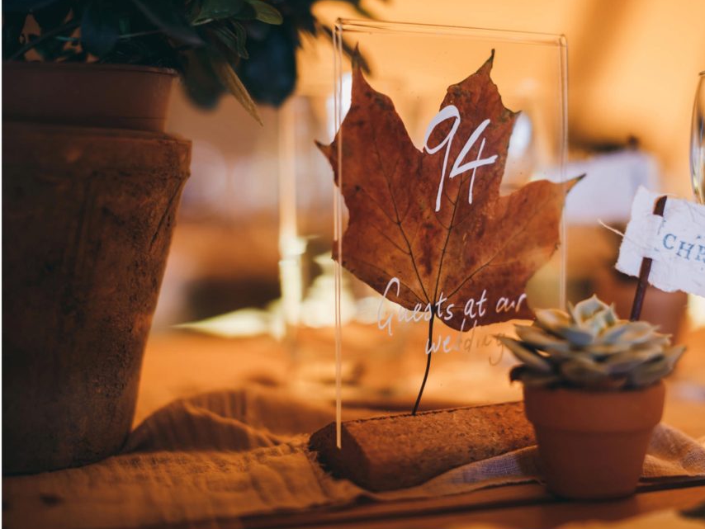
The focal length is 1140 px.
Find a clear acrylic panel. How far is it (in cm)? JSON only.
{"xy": [434, 192], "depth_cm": 46.9}
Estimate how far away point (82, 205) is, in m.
0.444
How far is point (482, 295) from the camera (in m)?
0.483
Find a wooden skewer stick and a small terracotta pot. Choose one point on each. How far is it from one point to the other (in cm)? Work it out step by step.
Wooden skewer stick: pixel (645, 269), depth ≈ 47.4 cm
Small terracotta pot: pixel (593, 438), depth ≈ 42.4 cm
Gap in the image plane ≈ 6.9 cm
Depth gap = 47.4 - 42.4 = 5.0 cm
Total distance = sqrt(gap in the image plane^2 + depth gap^2) = sqrt(6.9^2 + 5.0^2) = 8.5 cm
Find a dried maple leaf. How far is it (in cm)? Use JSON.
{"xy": [442, 205], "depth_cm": 47.0}
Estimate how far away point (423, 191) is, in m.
0.467
